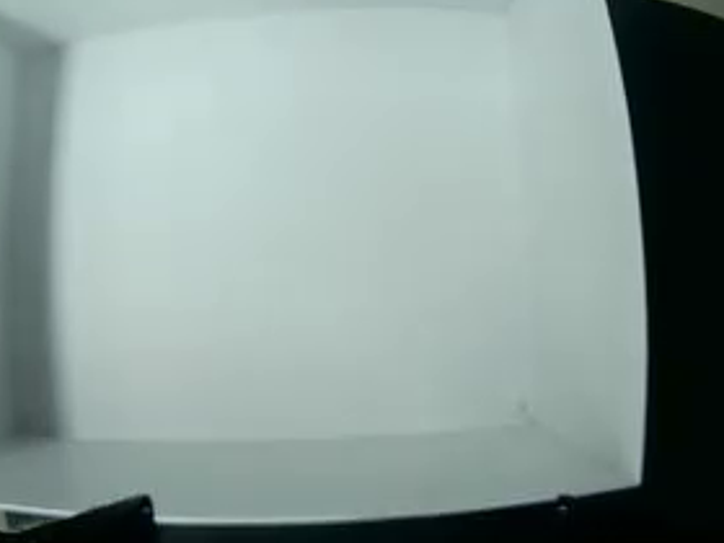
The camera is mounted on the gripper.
Input: What's the camera's distance to the point at column 368, row 148, in m? Round it.
Output: 0.35 m.
Input: Report the depth value at the point at column 205, row 371. Use m. Round it.
Output: 0.34 m.
Input: The point at column 120, row 192 closer than 0.2 m to the lens?
Output: No.
Input: Find the depth of the point at column 138, row 259. Use m. Round it.
Output: 0.34 m.
Input: Estimate depth: the point at column 76, row 187. Use m. Round it.
Output: 0.34 m.
